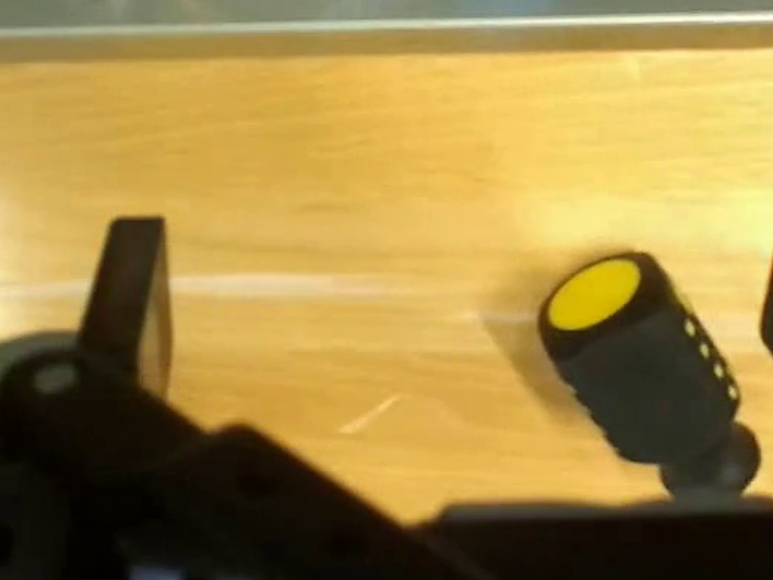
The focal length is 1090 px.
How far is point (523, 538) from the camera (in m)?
0.091
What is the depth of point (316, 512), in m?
0.084
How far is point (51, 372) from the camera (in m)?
0.111
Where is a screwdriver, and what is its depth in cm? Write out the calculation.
Location: (644, 361)
Edge pixels: (596, 424), (714, 342)
Size in the image = sqrt((714 - 596)^2 + (424 - 342)^2) = 144 px
Physical size ≈ 3.6 cm
Depth = focal length * physical size / size in the image = 1090 * 3.6 / 144 = 27.2 cm
